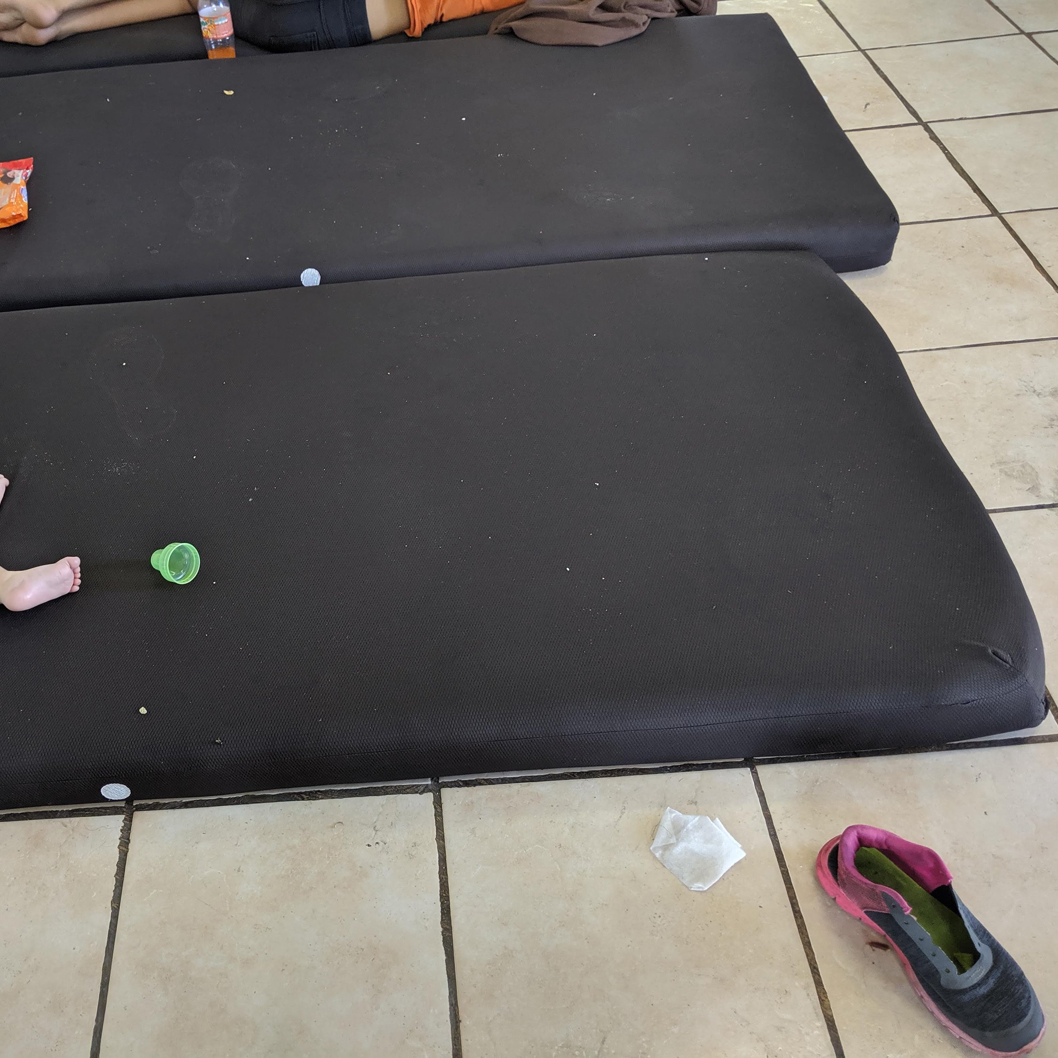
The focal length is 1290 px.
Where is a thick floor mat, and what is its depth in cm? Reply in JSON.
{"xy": [335, 177], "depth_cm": 221.7}
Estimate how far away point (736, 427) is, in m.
1.725
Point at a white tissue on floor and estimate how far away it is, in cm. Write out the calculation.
Pixel: (695, 848)
Endpoints: (657, 830), (730, 866)
Apparent size = √((730 - 657)² + (866 - 830)²) = 81 px
True size ≈ 9.7 cm
Depth = focal length · true size / apparent size = 1290 · 9.7 / 81 = 154.5 cm
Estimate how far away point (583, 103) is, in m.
2.321
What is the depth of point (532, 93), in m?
2.365
